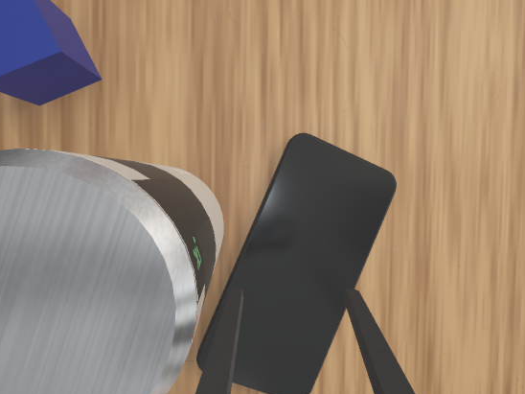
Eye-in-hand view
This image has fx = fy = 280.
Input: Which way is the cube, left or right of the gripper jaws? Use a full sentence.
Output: For alignment with the cube, the direction of travel is left.
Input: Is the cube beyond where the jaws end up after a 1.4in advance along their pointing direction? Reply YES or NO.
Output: YES
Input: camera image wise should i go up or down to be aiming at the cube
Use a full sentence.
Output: In my own camera frame, to point at the cube I have to go up.
